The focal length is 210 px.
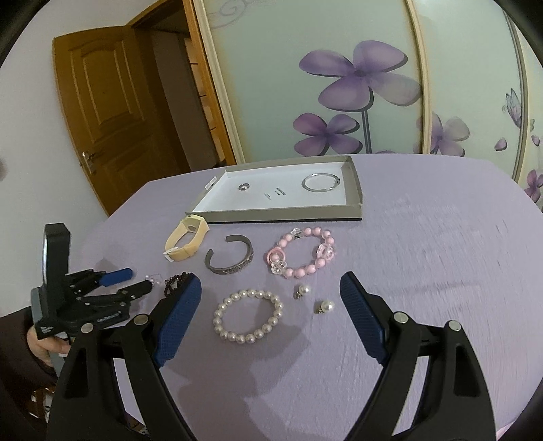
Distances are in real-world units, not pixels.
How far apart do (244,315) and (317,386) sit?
0.105 m

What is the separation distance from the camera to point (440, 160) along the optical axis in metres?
0.379

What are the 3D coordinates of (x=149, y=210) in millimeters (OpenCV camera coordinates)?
(-308, -25, 466)

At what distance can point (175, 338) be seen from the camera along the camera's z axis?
0.240ft

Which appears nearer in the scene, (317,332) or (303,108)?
(317,332)

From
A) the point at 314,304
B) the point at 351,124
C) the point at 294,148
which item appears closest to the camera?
the point at 314,304

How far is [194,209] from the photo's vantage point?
37.9 centimetres

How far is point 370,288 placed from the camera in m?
0.194

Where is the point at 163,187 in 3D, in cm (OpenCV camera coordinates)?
(-32.6, -9.9, 57.0)

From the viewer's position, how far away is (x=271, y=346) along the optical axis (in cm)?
17.0

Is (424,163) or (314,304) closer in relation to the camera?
(314,304)

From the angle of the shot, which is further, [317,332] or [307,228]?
[307,228]

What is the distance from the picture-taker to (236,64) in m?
0.643

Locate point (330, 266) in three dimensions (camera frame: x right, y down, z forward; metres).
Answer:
(0.068, 0.053, 0.231)

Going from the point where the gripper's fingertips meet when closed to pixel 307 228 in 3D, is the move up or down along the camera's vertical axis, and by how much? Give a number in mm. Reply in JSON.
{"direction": "up", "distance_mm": 26}

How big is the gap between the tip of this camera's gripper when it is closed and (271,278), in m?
0.112

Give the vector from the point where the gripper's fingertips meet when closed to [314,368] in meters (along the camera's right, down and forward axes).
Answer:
(0.036, 0.090, 0.015)

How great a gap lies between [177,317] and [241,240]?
221 mm

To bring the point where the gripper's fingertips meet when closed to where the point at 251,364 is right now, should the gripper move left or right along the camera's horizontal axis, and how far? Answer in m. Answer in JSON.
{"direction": "left", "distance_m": 0.019}

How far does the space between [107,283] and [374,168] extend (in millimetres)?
525

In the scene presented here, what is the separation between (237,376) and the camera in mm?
150

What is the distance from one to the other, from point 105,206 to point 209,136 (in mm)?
1827

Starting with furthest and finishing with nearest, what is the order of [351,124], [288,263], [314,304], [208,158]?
[208,158]
[351,124]
[288,263]
[314,304]

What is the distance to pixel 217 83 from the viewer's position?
0.692m

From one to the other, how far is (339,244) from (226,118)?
747mm

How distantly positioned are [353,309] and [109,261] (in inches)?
17.45

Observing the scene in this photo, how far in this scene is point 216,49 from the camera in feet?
1.984
